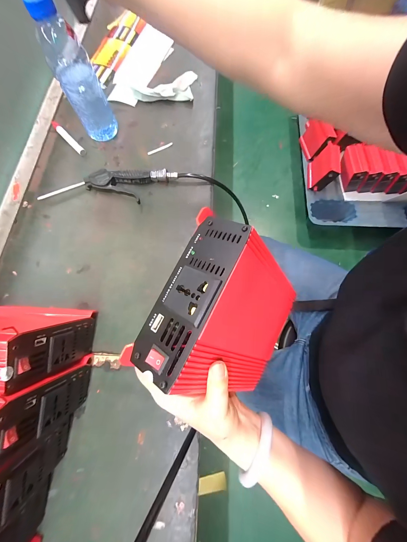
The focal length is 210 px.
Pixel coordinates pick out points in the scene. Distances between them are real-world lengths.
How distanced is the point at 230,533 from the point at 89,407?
1.01 metres

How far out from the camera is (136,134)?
1.597 ft

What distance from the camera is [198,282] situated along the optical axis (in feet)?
0.56

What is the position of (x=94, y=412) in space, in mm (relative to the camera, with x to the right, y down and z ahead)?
(-162, 210, 315)

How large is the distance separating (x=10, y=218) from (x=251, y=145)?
52.65 inches

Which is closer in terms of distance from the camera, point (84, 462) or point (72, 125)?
point (84, 462)

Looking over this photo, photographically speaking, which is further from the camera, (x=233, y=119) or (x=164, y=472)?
(x=233, y=119)

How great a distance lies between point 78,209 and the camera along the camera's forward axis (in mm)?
428

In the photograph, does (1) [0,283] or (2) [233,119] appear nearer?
(1) [0,283]

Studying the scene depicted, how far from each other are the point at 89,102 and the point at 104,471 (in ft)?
2.03

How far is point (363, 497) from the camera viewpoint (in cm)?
23.2

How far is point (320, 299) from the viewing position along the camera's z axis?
0.49 metres

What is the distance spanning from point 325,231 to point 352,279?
103.7 centimetres

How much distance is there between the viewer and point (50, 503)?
285 mm

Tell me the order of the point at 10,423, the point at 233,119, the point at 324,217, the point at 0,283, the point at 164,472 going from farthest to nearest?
1. the point at 233,119
2. the point at 324,217
3. the point at 0,283
4. the point at 164,472
5. the point at 10,423

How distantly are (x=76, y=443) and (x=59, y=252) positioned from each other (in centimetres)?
30.8

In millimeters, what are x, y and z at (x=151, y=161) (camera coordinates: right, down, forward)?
(-113, -238, 462)

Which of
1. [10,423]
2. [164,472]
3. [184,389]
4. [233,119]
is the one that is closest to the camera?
[184,389]

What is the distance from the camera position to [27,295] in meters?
0.37

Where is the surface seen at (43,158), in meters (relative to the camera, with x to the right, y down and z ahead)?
(-0.352, -0.247, 0.466)

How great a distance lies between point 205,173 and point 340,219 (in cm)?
93.0

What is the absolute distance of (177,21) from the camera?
26.1cm

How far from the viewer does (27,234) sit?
41.6 centimetres
